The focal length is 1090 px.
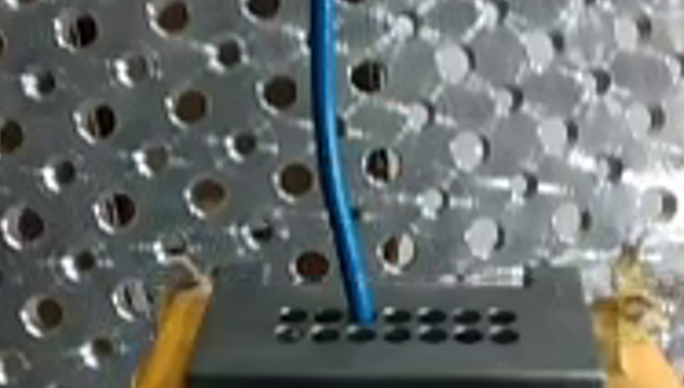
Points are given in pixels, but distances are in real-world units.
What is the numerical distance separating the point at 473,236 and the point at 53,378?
99mm

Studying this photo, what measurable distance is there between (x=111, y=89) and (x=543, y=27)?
3.79 inches

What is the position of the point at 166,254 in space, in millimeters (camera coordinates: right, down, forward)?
(-39, 14, 246)

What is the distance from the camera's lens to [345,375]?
4.17 inches

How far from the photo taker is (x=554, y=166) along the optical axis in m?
0.25

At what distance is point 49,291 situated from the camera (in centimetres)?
24.5

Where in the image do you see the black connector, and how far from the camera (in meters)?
(389, 338), 0.111 meters

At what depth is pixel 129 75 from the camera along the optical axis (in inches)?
9.67

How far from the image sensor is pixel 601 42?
24.6 cm

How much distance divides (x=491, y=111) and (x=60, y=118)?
0.10m

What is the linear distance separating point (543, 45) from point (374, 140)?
4.3cm

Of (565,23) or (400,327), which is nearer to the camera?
(400,327)

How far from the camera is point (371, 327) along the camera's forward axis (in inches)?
4.44

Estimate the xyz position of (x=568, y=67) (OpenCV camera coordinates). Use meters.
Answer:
(0.051, -0.028, 0.246)

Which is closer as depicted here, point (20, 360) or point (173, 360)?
point (173, 360)

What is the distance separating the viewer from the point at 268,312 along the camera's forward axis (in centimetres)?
11.6

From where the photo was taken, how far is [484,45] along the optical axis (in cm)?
24.5

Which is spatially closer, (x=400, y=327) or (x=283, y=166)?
(x=400, y=327)
